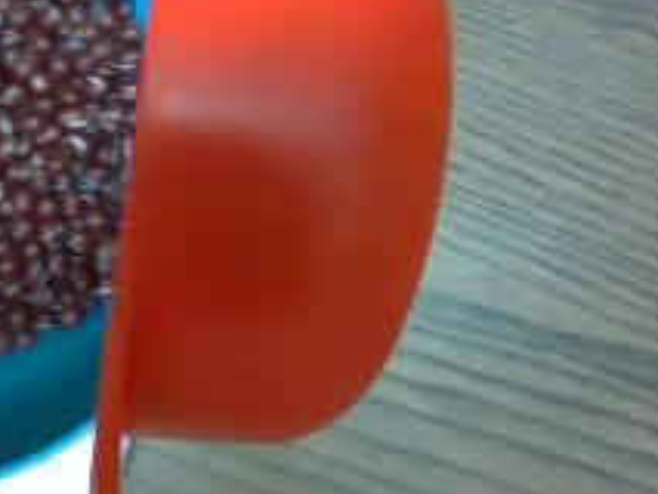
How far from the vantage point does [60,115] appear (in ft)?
0.784

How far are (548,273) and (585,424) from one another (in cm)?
4.4

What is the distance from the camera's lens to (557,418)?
0.975 ft

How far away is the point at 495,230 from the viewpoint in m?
0.299

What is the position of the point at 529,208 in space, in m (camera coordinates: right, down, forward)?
(0.055, -0.011, 0.301)

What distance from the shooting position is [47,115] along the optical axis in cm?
23.8

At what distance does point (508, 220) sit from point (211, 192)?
0.707 feet

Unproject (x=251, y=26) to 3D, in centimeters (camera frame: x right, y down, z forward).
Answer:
(-0.7, -2.0, 9.4)

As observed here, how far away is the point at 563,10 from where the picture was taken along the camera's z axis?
306 millimetres

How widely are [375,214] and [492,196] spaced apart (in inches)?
8.07

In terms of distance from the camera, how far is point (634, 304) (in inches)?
11.87

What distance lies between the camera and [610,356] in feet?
0.984

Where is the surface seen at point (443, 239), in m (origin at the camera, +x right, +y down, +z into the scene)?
(0.031, -0.002, 0.298)

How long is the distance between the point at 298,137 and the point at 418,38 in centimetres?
1.7

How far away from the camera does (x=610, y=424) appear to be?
299 millimetres

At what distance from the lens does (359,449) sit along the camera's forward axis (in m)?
0.291
